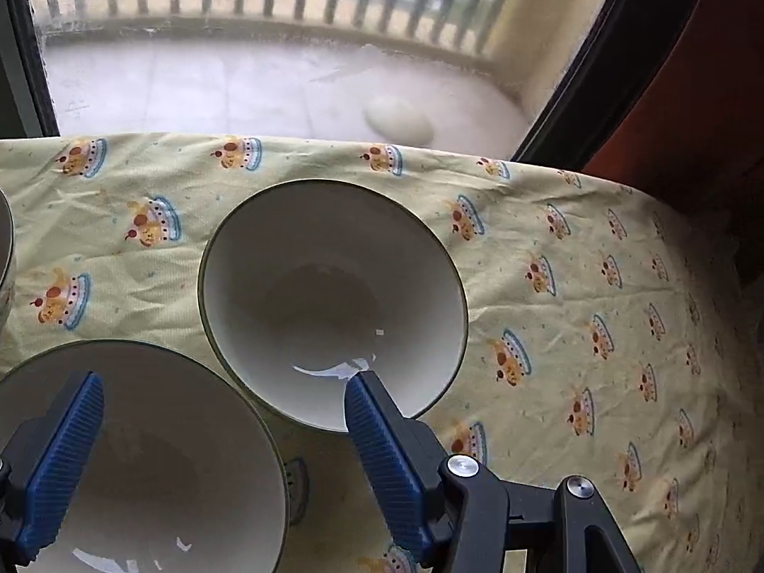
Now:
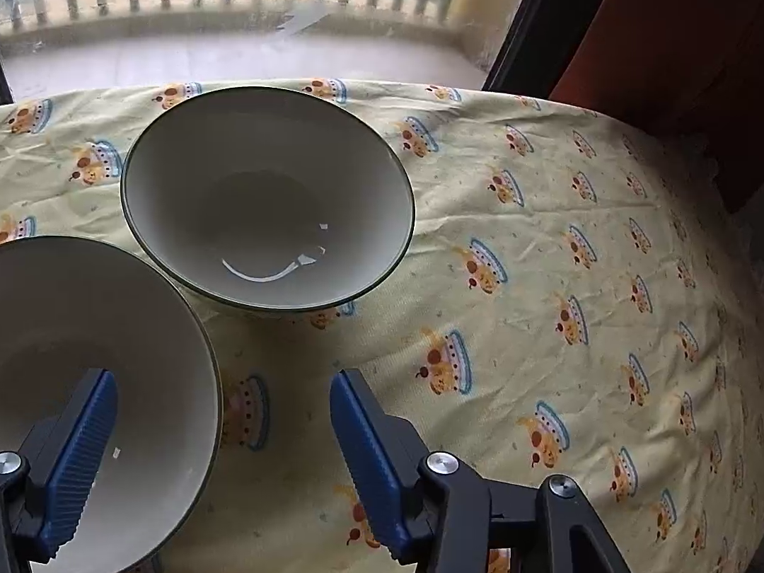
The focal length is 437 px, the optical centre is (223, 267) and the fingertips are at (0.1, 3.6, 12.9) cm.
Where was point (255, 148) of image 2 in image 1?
[321, 241]
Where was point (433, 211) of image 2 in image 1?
[473, 300]
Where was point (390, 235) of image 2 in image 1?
[444, 356]
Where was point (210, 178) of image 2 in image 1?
[277, 271]
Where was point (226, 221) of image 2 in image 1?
[290, 318]
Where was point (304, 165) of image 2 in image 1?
[366, 263]
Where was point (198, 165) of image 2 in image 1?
[267, 258]
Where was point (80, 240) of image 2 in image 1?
[153, 348]
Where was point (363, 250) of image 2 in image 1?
[416, 364]
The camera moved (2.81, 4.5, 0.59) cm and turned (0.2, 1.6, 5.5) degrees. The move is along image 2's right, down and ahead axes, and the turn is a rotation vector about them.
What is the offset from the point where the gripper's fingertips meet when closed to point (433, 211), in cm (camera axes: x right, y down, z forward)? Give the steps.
In image 1: (473, 300)
Lens distortion: too large to triangulate
Depth by eye ≈ 26.7 cm
Right of the camera ≈ 14.0 cm
Down from the camera ≈ -3.8 cm
From the fingertips = (right, down, depth) - fingertips = (14.0, -3.8, 26.7) - (0.1, 3.6, 12.9) = (13.9, -7.4, 13.8) cm
Between the fingers? no
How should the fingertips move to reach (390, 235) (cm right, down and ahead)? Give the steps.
In image 1: (444, 356)
Lens distortion: too large to triangulate
Depth by eye ≈ 17.8 cm
Right of the camera ≈ 7.2 cm
Down from the camera ≈ -1.4 cm
From the fingertips = (right, down, depth) - fingertips = (7.2, -1.4, 17.8) - (0.1, 3.6, 12.9) = (7.1, -5.0, 4.9) cm
Between the fingers? no
